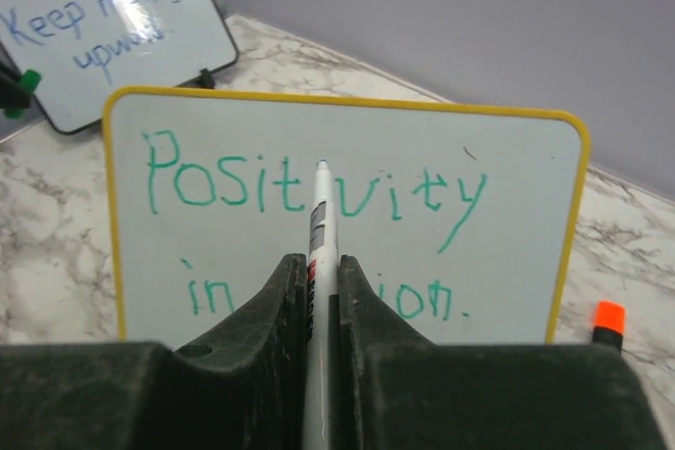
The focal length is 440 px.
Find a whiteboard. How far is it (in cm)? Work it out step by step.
Position in the image: (460, 175)
Endpoints: (111, 215), (572, 232)
Apparent size = √((572 − 111)² + (232 − 215)²) = 461 px
Real size ≈ 34.8 cm
Distance from the camera = focal length × real size / apparent size = 440 × 34.8 / 461 = 33.2 cm
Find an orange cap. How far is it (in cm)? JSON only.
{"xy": [610, 317], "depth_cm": 44.9}
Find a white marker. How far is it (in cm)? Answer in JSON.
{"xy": [321, 370], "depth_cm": 11.1}
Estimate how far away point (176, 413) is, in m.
0.039
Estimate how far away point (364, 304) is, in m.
0.098
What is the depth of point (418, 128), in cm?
30.9
